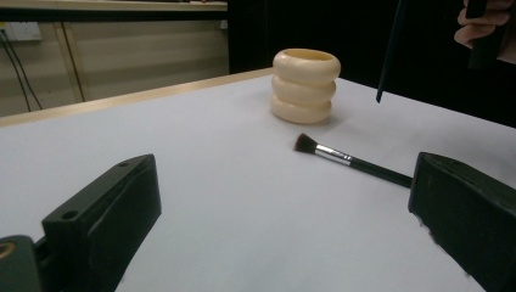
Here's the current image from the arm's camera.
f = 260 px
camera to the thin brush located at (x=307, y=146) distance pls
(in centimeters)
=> It's roughly 34 cm from the lens.
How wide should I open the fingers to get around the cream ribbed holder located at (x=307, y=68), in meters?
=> Around 0.10 m across.
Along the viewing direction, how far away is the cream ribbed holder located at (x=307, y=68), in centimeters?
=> Estimated at 37 cm.
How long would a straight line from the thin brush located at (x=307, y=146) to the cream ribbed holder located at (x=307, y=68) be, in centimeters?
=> About 11 cm, straight-line.
